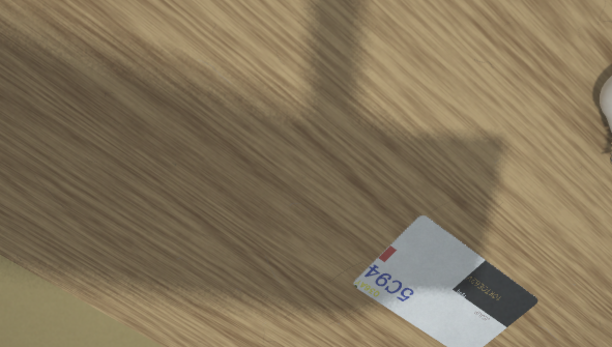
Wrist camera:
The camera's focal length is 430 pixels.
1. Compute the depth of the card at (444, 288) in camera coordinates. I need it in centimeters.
About 22.3 cm.
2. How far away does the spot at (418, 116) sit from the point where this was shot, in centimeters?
About 18.6 cm.
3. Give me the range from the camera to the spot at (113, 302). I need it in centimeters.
About 23.5 cm.
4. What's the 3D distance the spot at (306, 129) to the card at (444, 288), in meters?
About 0.113 m.
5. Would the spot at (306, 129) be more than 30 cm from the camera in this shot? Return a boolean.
False
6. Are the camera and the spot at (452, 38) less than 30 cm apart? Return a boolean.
True
